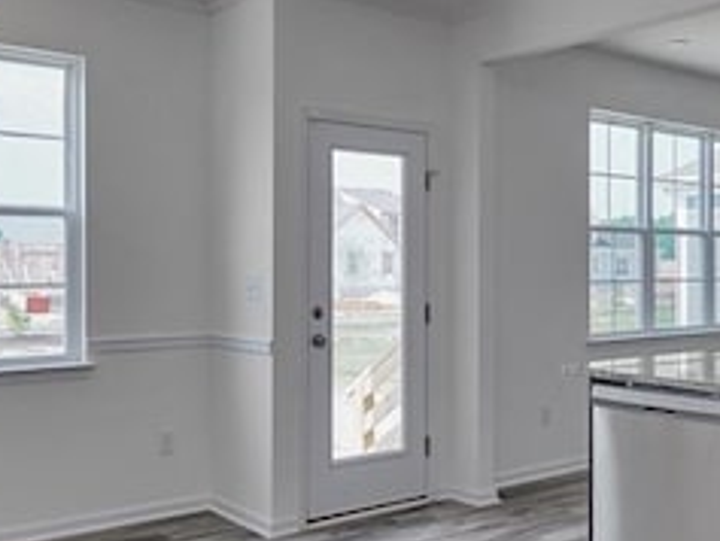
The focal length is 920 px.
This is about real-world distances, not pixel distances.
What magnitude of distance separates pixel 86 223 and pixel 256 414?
1.30m

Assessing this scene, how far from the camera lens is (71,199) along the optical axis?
4619 millimetres

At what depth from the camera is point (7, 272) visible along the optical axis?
14.6 feet

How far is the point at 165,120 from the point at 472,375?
2.20 metres

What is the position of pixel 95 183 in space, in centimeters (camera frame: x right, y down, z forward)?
(-134, -44, 462)

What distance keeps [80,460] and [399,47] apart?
109 inches

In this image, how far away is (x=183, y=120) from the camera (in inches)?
194

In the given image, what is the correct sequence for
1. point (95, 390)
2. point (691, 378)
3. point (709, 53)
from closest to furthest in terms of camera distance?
point (691, 378) → point (95, 390) → point (709, 53)

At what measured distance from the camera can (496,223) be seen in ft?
17.6

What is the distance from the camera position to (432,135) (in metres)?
5.23

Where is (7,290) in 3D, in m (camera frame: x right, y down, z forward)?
(-1.72, 0.09, 4.44)

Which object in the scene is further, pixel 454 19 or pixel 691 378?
pixel 454 19

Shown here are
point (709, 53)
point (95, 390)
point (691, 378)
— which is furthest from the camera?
point (709, 53)

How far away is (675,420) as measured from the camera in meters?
3.42

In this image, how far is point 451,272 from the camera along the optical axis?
5.29 metres

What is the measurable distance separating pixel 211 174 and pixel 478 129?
1.51 m

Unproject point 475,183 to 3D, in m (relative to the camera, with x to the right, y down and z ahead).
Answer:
(0.64, -0.49, 5.18)

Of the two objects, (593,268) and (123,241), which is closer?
(123,241)

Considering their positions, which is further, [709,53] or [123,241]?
[709,53]

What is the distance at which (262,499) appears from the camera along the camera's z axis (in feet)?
15.2

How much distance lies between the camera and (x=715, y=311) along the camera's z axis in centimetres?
715

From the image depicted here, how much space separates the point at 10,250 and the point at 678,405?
312 centimetres

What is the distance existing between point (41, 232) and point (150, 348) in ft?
2.68
